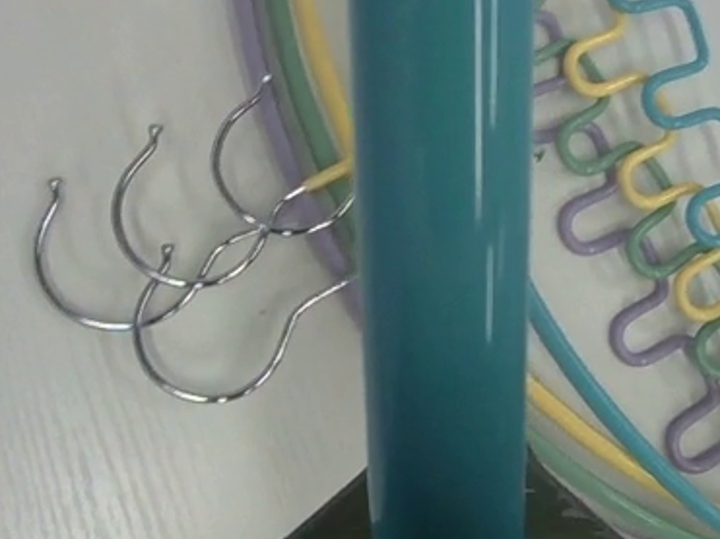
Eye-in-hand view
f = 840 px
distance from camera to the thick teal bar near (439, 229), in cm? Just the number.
6.2
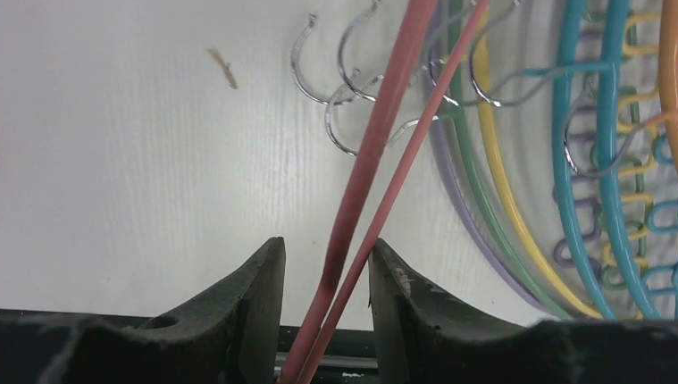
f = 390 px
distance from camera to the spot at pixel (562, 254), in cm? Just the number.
29.2
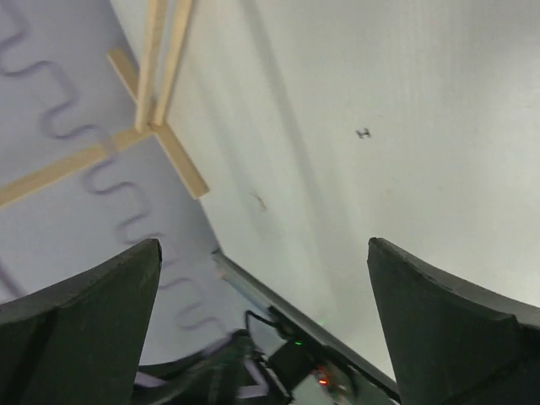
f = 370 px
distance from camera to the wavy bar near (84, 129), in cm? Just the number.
59.7
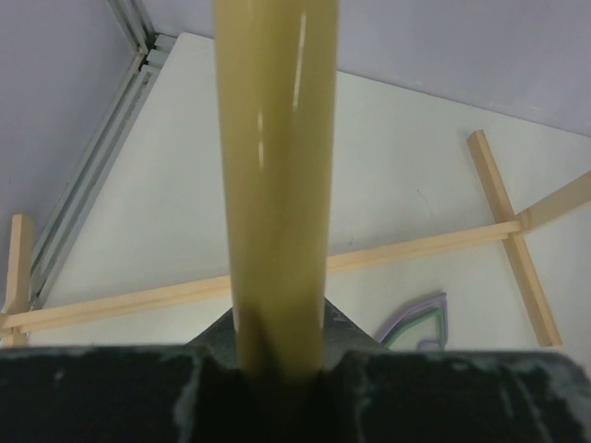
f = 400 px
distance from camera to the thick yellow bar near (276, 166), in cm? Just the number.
5.6
